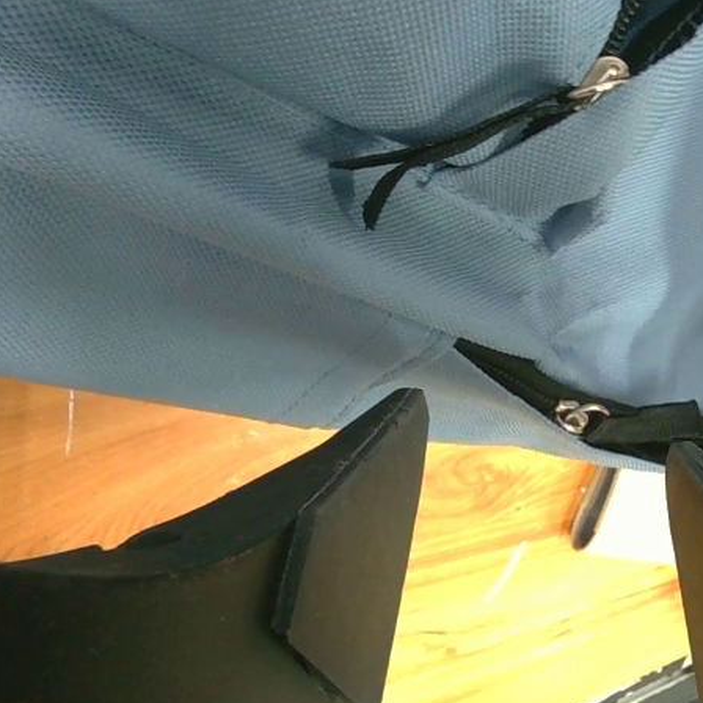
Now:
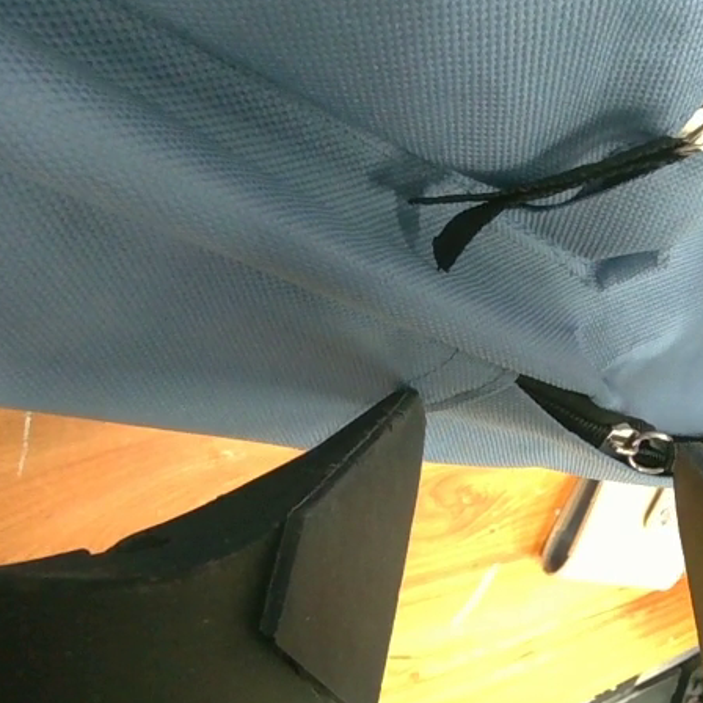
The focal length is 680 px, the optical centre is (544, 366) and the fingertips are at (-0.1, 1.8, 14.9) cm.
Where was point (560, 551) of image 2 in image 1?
[588, 528]
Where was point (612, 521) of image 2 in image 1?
[636, 500]
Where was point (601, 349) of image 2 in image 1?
[551, 313]
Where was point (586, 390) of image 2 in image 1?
[529, 355]
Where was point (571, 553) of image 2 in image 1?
[597, 529]
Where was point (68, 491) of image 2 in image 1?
[111, 469]
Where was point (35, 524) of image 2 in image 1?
[83, 501]
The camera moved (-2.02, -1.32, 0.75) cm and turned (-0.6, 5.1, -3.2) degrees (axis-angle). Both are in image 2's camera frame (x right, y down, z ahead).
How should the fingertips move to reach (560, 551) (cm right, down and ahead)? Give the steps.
Same point in image 1: (588, 528)
Lens distortion: small
Without the rotation = (588, 528) rotated by (0.6, -5.1, 3.2) degrees = (519, 521)
Parallax in x = 519 - 560 = -41 px
Pixels from centre = 519 - 544 = -25 px
Depth = (focal length · move right - pixels from centre · move ahead) / parallax = (680 · (-2.02) - (-25) · 0.75) / (-41) = (-1373.6 - (-18.75)) / (-41) = -1354.85 / (-41) = 33.0 cm
Right of the camera = (x - centre x) · depth / focal length = (560 - 544) · 33.0 / 680 = 0.8 cm
Down from the camera = (y - centre y) · depth / focal length = (551 - 366) · 33.0 / 680 = 9.0 cm
From the fingertips = (right, down, depth) - fingertips = (0.8, 9.0, 33.0) - (-0.1, 1.8, 14.9) = (0.9, 7.2, 18.1) cm
Between the fingers? no
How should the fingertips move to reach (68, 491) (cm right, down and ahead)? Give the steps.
Same point in image 1: (111, 469)
Lens distortion: small
Without the rotation = (111, 469) rotated by (0.6, -5.1, 3.2) degrees = (16, 441)
Parallax in x = 16 - 68 = -52 px
Pixels from centre = 16 - 544 = -528 px
Depth = (focal length · move right - pixels from centre · move ahead) / parallax = (680 · (-2.02) - (-528) · 0.75) / (-52) = (-1373.6 - (-396)) / (-52) = -977.6 / (-52) = 18.8 cm
Right of the camera ≈ -13.4 cm
Down from the camera ≈ 3.5 cm
From the fingertips = (right, down, depth) - fingertips = (-13.4, 3.5, 18.8) - (-0.1, 1.8, 14.9) = (-13.3, 1.7, 3.9) cm
Between the fingers? no
